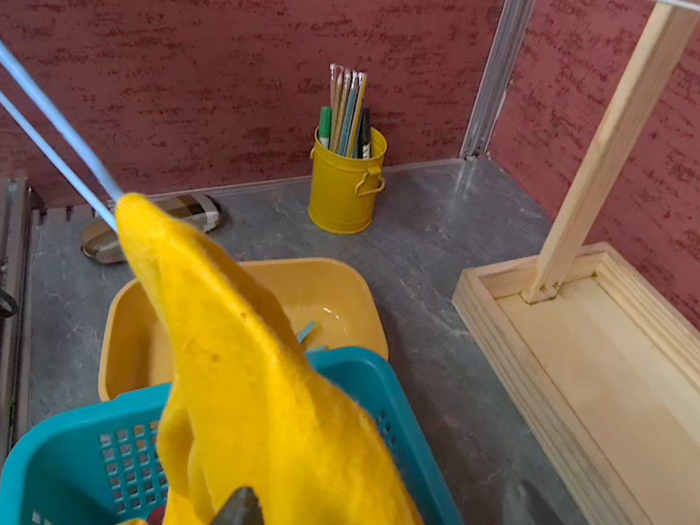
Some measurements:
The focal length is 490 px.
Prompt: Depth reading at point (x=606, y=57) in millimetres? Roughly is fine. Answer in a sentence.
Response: The camera is separated from point (x=606, y=57) by 648 millimeters.

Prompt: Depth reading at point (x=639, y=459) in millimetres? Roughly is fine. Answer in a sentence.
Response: The camera is separated from point (x=639, y=459) by 485 millimeters.

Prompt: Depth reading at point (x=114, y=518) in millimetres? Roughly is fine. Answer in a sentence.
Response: The camera is separated from point (x=114, y=518) by 392 millimeters.

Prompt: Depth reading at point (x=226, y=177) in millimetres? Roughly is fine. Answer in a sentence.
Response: The camera is separated from point (x=226, y=177) by 782 millimeters.

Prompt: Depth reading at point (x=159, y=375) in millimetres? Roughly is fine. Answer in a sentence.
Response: The camera is separated from point (x=159, y=375) by 491 millimeters.

